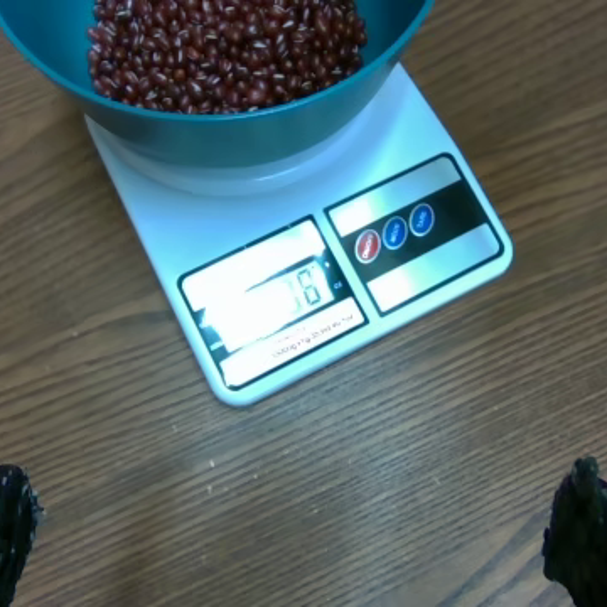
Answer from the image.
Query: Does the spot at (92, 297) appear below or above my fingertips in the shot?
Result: above
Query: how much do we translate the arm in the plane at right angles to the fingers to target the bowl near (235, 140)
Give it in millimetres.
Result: 22 left; 40 up
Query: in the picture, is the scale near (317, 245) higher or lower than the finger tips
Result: higher
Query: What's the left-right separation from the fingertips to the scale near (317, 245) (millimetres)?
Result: 8 right
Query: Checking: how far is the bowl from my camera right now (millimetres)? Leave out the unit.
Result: 188
